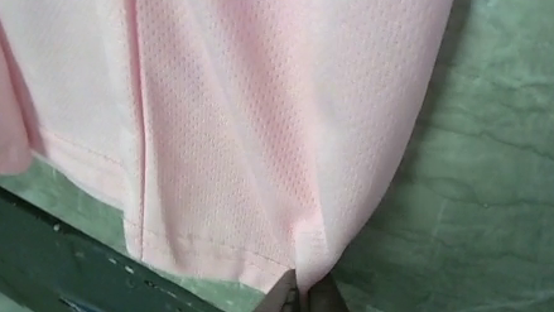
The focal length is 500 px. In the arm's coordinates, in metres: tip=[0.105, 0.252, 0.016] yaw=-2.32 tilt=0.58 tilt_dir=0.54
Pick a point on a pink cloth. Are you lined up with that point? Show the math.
Pink cloth: at (221, 77)
Going straight down, the gripper lands at: (316, 272)
Error right in the image: about -0.020 m
Error up in the image: about 0.061 m
Image right, in the arm's axes = (cos(yaw), sin(yaw)) = (cos(-2.32), sin(-2.32)) = (-0.681, -0.732)
Image up, in the arm's axes = (-sin(yaw), cos(yaw)) = (0.732, -0.681)
Move = error right * image right + error up * image up = -0.020 * (-0.681, -0.732) + 0.061 * (0.732, -0.681) = (0.058, -0.027) m
Target = tip + move = (0.105, 0.252) + (0.058, -0.027) = (0.163, 0.225) m
Length of the move = sqrt(0.058^2 + (-0.027)^2) = 0.064 m
Lined up (within 0.02 m)? 0.064 >= 0.02, so no
